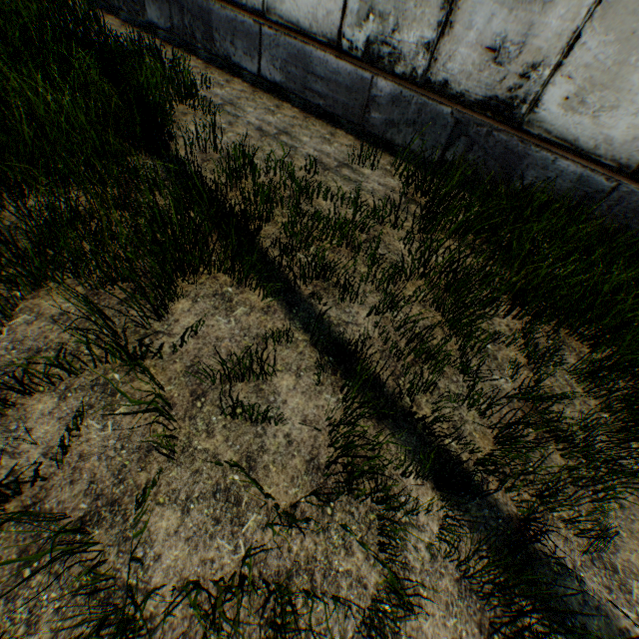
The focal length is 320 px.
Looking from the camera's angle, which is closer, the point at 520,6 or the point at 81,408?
the point at 81,408

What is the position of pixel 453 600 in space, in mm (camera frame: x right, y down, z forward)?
(698, 1460, 1660)

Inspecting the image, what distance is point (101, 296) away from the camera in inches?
92.5

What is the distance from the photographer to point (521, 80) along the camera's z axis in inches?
131

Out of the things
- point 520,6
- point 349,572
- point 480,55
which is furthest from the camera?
point 480,55

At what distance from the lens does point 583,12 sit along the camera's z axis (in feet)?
9.35

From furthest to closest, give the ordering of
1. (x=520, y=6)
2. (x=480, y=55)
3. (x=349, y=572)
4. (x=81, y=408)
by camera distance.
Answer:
1. (x=480, y=55)
2. (x=520, y=6)
3. (x=81, y=408)
4. (x=349, y=572)

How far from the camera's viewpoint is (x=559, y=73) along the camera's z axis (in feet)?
10.4

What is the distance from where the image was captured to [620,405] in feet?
8.05

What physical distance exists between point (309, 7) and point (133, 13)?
3.64 metres

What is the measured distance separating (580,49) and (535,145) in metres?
0.82

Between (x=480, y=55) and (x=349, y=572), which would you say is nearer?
(x=349, y=572)

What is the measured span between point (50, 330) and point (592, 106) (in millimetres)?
5109

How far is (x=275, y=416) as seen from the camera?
6.75 feet

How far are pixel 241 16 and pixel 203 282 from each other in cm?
439

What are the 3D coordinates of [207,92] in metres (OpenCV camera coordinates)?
(-1.65, -3.33, 4.68)

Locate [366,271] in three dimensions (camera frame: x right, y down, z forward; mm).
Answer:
(450, -459, 3029)

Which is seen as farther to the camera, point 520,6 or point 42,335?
point 520,6

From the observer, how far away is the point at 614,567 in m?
1.89

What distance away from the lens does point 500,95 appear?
11.5 ft

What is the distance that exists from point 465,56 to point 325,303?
128 inches

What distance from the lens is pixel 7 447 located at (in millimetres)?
1702

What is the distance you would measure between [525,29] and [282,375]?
13.2 feet
